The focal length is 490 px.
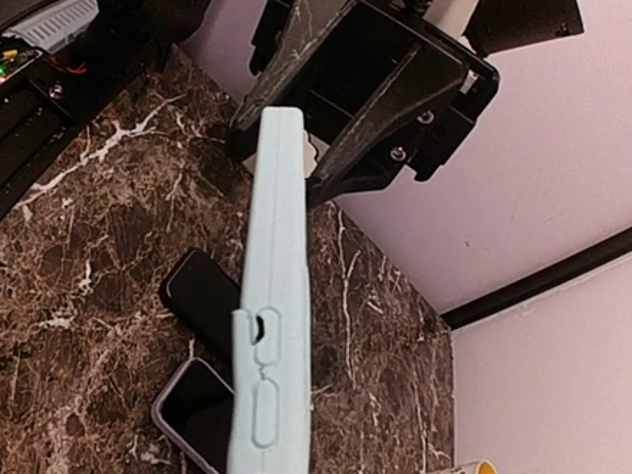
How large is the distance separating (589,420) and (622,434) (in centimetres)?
6.2

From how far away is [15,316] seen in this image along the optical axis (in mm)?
298

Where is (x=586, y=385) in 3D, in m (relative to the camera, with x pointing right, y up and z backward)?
(0.439, -0.228, -0.685)

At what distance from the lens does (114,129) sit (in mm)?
458

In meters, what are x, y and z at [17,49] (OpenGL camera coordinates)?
(-0.283, 0.188, -0.393)

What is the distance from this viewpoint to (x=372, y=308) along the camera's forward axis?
0.708 meters

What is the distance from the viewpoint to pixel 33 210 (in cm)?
34.7

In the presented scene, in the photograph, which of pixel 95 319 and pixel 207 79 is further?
pixel 207 79

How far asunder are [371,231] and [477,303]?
27.2 cm

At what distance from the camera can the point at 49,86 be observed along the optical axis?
402 millimetres

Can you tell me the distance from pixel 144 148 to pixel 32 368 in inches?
10.44

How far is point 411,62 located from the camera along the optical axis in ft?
0.547

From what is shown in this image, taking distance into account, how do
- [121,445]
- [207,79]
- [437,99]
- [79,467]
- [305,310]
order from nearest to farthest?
1. [305,310]
2. [437,99]
3. [79,467]
4. [121,445]
5. [207,79]

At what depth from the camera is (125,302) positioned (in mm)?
382

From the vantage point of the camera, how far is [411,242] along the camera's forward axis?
86.6cm

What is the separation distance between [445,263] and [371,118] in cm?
77.3

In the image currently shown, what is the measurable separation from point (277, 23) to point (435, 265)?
29.43 inches

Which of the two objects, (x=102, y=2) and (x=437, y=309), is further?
(x=437, y=309)

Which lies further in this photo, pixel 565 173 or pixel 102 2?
pixel 565 173

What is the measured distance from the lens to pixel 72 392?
1.013ft

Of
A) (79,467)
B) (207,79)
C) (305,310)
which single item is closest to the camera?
(305,310)

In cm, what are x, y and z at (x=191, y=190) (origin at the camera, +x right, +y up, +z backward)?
(-13.2, 5.1, -51.2)

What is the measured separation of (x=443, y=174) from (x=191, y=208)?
1.425 feet
